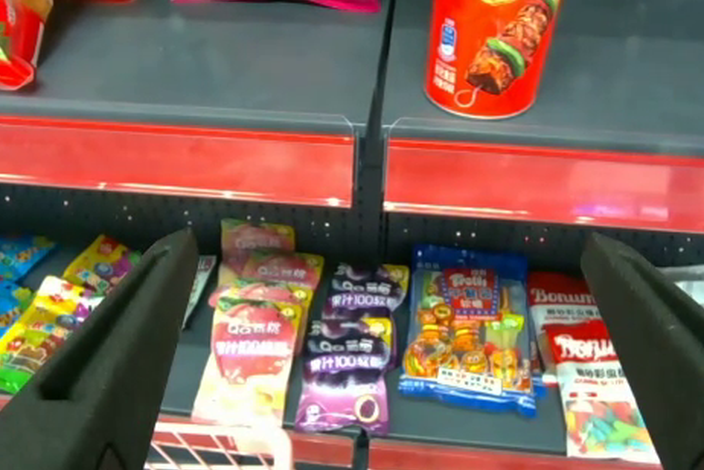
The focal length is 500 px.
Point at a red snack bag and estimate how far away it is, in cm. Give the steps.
Pixel: (605, 423)
Edges: (588, 322), (613, 458)
Apparent size = sqrt((613 - 588)**2 + (458 - 322)**2) = 138 px
Physical size ~ 16.2 cm
Distance = focal length * physical size / apparent size = 500 * 16.2 / 138 = 58.7 cm
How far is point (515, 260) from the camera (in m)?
0.720
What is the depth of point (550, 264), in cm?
74.4
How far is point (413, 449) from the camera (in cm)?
57.5
